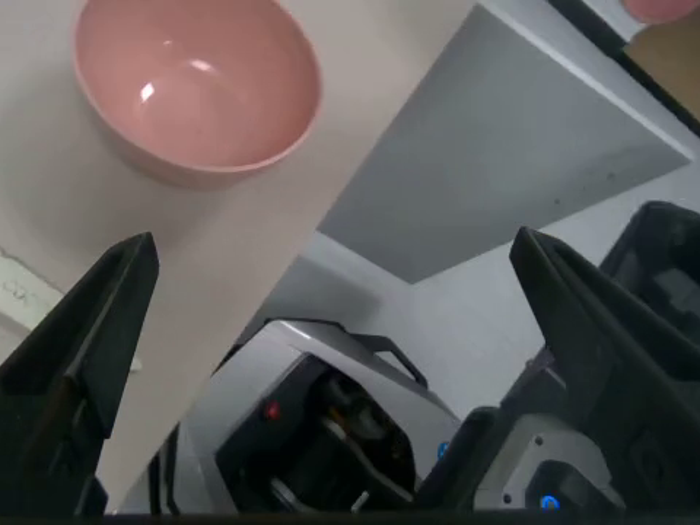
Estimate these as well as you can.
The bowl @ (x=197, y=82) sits 34.4cm from the camera.
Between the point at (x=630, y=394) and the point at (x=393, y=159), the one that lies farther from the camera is the point at (x=393, y=159).
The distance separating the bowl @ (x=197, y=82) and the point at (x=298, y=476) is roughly 76.1cm.
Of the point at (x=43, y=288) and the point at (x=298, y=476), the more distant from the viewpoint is the point at (x=298, y=476).
